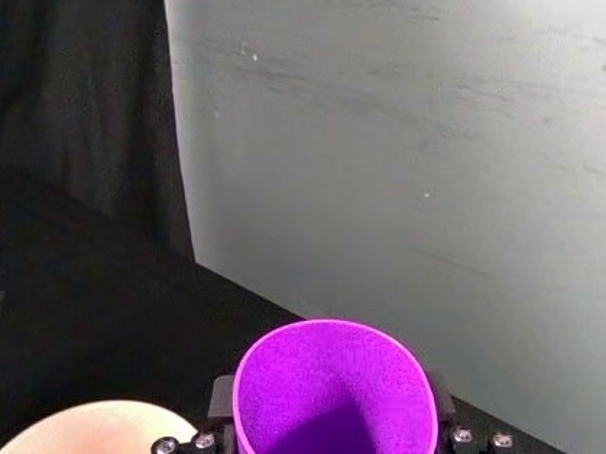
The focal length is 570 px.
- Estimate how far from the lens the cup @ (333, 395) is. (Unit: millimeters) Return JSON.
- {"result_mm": 168}
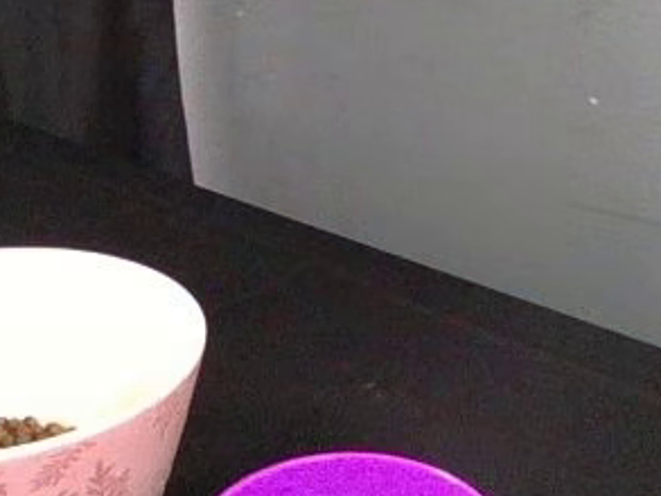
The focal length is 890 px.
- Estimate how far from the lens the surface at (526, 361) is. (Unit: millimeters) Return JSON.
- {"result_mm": 409}
